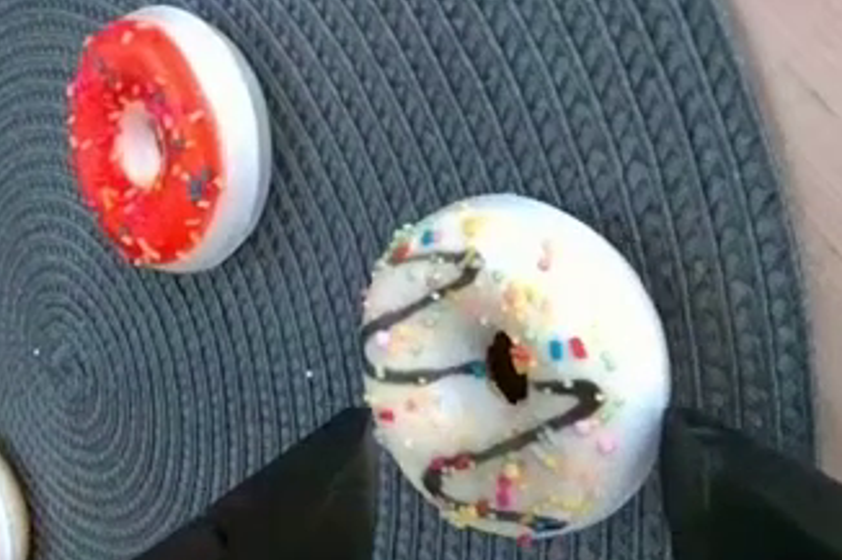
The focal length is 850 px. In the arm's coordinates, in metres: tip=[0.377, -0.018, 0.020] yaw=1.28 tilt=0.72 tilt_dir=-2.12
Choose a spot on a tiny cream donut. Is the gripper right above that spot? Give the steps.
Tiny cream donut: pixel (517, 354)
Spot straight below the gripper: (535, 443)
Offset right in the image: about -0.001 m
Offset up in the image: about 0.011 m
Image right, in the arm's axes = (cos(yaw), sin(yaw)) = (cos(1.28), sin(1.28)) = (0.287, 0.958)
Image up, in the arm's axes = (-sin(yaw), cos(yaw)) = (-0.958, 0.287)
Move = offset right * image right + offset up * image up = -0.001 * (0.287, 0.958) + 0.011 * (-0.958, 0.287) = (-0.011, 0.002) m
Target = tip + move = (0.377, -0.018) + (-0.011, 0.002) = (0.366, -0.016) m
Distance to move = sqrt((-0.011)^2 + 0.002^2) = 0.011 m
Lined up (within 0.02 m)? 0.011 < 0.02, so yes
